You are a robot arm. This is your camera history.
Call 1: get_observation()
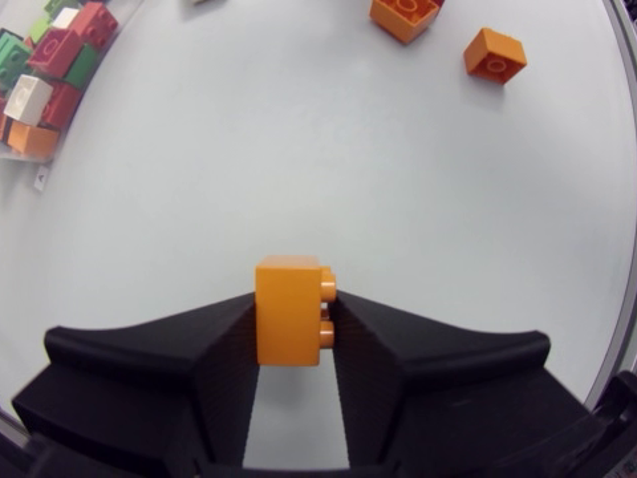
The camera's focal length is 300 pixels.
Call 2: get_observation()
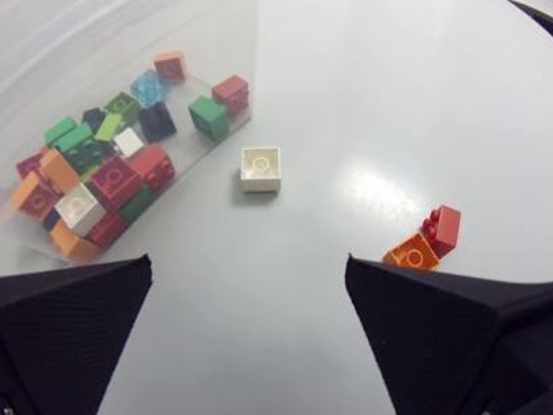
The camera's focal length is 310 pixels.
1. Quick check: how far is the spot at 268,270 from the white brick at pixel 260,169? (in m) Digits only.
0.085
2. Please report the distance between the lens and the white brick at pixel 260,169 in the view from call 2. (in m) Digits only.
0.259
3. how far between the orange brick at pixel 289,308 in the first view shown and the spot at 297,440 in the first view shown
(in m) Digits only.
0.119
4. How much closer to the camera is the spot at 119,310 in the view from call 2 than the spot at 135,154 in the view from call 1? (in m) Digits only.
0.074
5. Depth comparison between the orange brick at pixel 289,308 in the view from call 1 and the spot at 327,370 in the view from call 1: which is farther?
spot at 327,370 in the view from call 1
